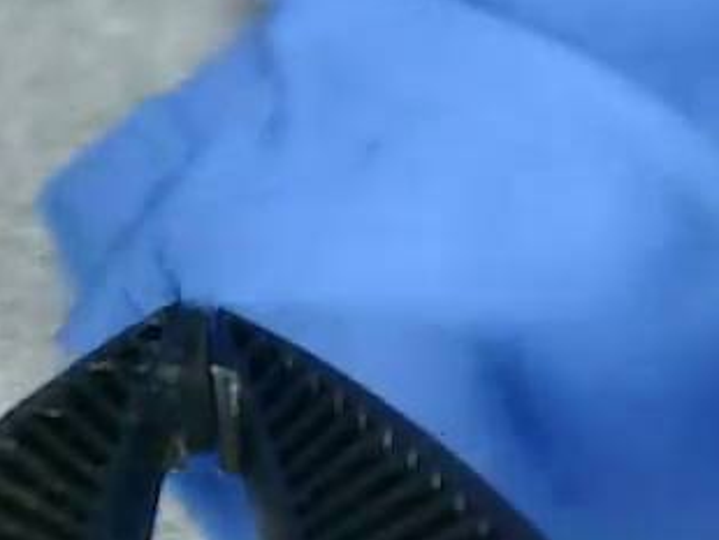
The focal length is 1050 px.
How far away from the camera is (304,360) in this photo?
0.12m

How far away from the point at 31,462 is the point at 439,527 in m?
0.04

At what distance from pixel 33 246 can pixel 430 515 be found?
0.232ft

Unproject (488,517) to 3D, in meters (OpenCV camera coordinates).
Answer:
(0.011, 0.022, 0.098)

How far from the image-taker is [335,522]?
9.9 centimetres

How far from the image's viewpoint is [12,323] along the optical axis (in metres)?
0.15

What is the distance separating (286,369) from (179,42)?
0.04m

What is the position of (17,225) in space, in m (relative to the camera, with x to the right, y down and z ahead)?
(-0.046, -0.006, 0.139)

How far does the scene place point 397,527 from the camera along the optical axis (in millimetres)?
98

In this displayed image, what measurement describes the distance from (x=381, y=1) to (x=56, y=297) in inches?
2.45

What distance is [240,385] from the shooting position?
0.400 feet

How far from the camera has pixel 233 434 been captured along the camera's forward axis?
0.12 meters

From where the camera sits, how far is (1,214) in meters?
0.14

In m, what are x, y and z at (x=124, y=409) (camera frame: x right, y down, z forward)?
(-0.025, 0.015, 0.112)

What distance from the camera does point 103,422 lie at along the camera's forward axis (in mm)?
109

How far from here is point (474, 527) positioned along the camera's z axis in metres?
0.10
